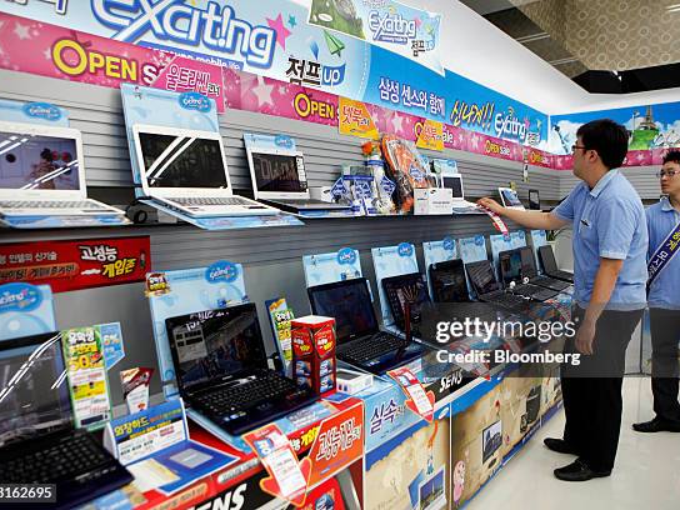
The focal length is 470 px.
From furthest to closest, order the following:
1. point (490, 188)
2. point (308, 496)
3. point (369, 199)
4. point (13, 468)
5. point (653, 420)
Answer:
point (490, 188) → point (653, 420) → point (369, 199) → point (308, 496) → point (13, 468)

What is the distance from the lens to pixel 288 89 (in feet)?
7.32

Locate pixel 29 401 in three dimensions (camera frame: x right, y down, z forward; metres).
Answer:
(-0.80, 0.38, 1.24)

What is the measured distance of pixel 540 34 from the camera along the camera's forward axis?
127 inches

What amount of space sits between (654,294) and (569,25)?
2.18 meters

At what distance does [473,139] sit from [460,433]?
233cm

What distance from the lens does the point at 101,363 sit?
1.36 metres

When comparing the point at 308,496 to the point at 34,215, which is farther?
the point at 308,496

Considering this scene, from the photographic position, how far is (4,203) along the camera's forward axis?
125 centimetres

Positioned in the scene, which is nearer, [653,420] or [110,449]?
[110,449]

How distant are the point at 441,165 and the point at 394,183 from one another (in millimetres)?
803

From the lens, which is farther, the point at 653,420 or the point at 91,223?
the point at 653,420

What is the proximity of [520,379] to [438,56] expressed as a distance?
2.03 metres

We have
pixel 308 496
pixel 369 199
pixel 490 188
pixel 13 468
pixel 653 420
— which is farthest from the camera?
pixel 490 188

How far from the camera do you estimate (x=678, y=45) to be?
4.08 m

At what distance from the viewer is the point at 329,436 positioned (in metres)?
1.53

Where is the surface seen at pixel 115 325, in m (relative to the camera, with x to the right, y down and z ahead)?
(-0.66, 0.21, 1.41)

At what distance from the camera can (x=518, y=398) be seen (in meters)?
2.91

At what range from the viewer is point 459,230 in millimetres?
3634

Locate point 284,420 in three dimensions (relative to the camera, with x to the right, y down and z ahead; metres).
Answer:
(-0.17, 0.52, 1.48)

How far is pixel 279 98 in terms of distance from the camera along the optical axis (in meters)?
2.18

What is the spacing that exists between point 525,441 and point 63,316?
2815mm

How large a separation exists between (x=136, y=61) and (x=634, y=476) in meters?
3.35
